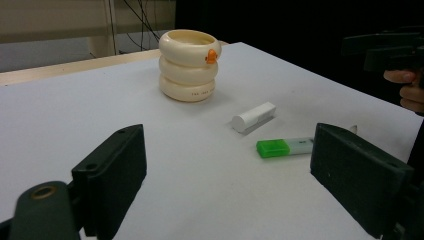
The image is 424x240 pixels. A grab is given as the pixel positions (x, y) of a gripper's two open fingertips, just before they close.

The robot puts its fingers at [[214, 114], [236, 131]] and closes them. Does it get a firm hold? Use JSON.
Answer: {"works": false, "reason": "slips"}

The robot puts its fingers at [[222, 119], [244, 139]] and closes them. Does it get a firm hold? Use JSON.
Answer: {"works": false, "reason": "slips"}

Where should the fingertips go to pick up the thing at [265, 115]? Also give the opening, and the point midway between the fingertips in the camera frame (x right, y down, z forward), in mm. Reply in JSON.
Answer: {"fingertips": [[243, 109], [269, 130]], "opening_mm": 62, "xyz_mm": [72, -1, 356]}

